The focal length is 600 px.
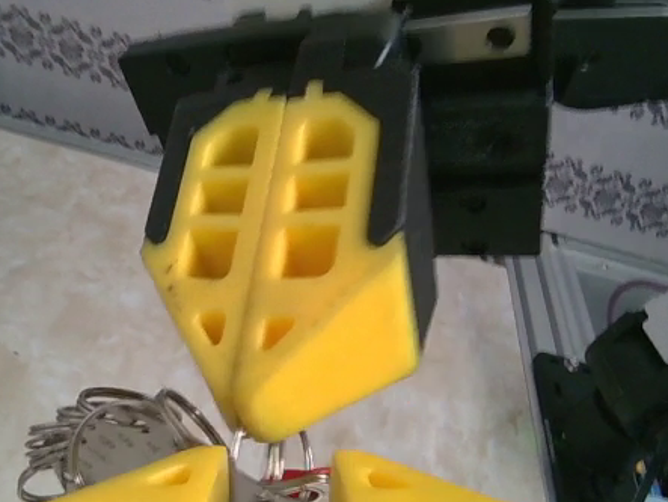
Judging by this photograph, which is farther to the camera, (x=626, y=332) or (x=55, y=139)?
(x=55, y=139)

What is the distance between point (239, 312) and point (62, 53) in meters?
0.693

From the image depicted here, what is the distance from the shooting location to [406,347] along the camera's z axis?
0.111 m

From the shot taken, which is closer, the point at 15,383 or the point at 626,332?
the point at 15,383

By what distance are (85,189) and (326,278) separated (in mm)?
578

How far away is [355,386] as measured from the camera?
0.107 m

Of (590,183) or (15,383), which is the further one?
(590,183)

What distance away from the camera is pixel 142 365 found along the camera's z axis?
0.476 m

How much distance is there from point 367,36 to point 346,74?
1.0 centimetres

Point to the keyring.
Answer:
[98, 428]

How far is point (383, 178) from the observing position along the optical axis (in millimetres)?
105

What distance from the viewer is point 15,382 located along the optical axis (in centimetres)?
43.3

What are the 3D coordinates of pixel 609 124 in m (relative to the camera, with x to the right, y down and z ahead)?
(0.299, -0.138, 0.678)

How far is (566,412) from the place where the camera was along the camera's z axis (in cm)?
54.3

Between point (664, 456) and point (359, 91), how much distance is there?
1.467 feet

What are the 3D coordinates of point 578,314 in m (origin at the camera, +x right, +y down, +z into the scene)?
(0.265, 0.070, 0.674)

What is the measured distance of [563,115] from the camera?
0.675m

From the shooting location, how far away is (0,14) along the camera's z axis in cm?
64.7
